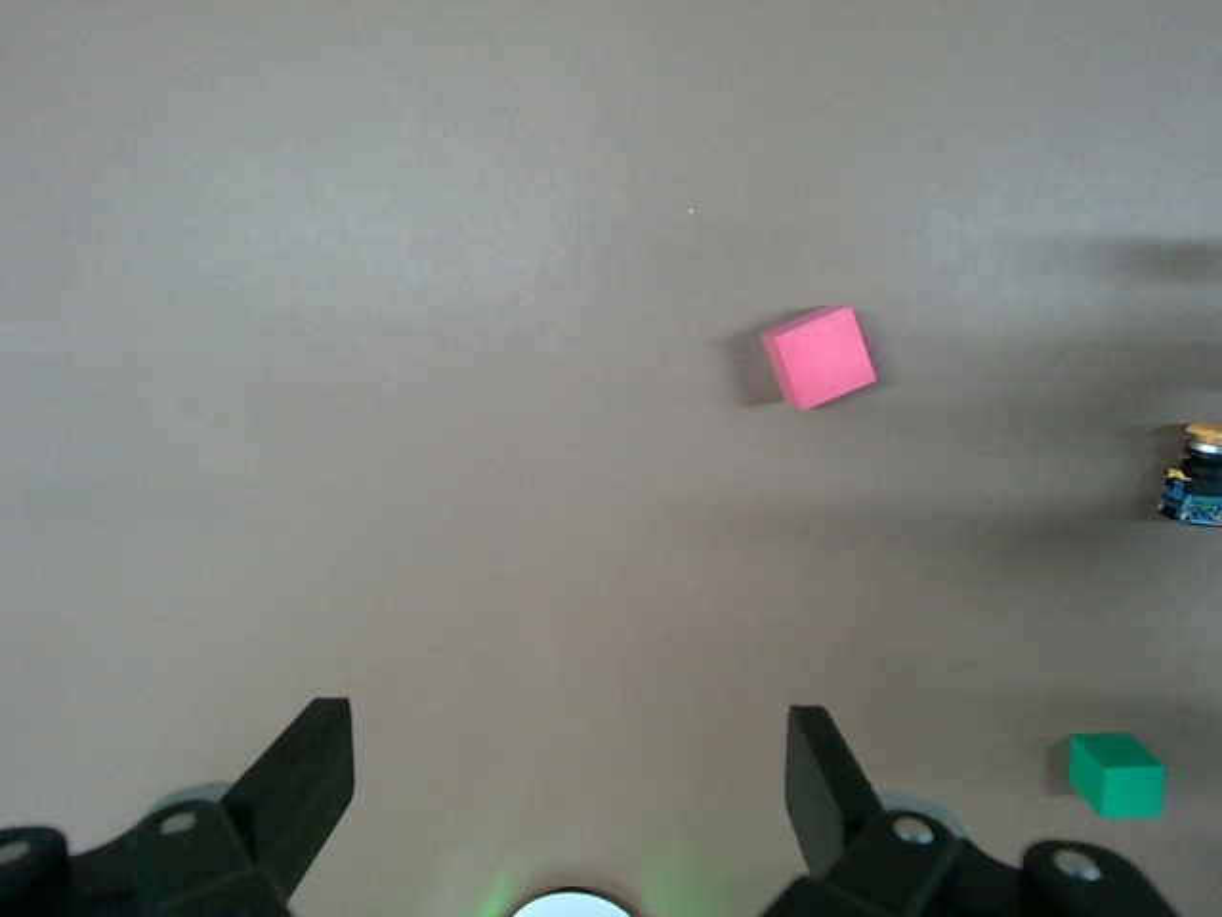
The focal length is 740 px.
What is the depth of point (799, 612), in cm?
64.7
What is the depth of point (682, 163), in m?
0.571
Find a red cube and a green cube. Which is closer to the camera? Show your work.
Red cube: at (823, 360), depth: about 54.3 cm
Green cube: at (1116, 776), depth: about 62.0 cm
Depths: 54.3 < 62.0
Answer: red cube
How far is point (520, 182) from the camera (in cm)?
57.8
